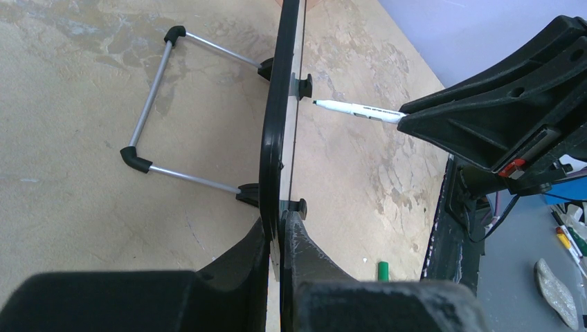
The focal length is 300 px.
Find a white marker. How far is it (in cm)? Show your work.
Pixel: (369, 112)
Edges: (313, 101), (400, 118)
Apparent size = √((400 - 313)² + (118 - 101)²) = 89 px
Real size ≈ 7.2 cm
Depth = focal length × real size / apparent size = 300 × 7.2 / 89 = 24.3 cm
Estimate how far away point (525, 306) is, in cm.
53.2
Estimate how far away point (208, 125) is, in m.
0.292
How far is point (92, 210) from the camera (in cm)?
21.2
